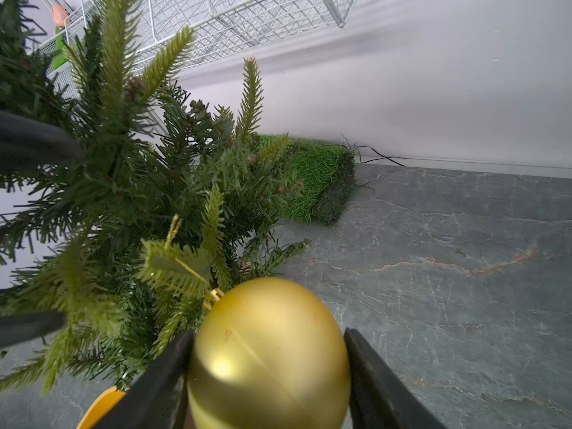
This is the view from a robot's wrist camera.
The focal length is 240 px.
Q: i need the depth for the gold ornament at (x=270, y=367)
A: 6.8 cm.
